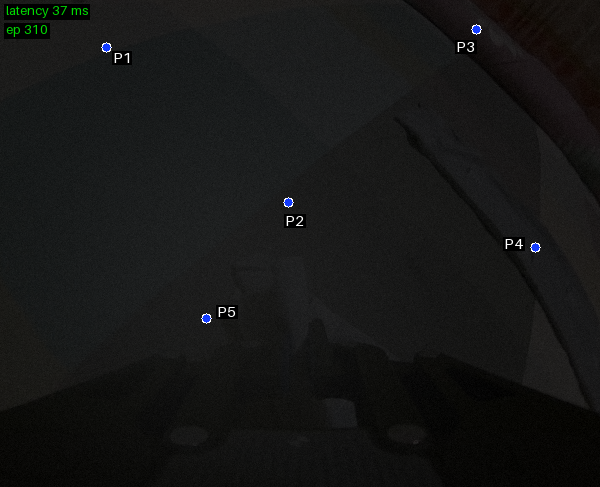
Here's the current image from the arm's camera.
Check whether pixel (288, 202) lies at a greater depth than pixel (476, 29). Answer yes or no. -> No
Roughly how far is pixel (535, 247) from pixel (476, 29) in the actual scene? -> 60.9 centimeters
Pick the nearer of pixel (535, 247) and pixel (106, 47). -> Pixel (106, 47)
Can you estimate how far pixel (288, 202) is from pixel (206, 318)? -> 9.2 centimeters
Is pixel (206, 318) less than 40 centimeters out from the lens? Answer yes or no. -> Yes
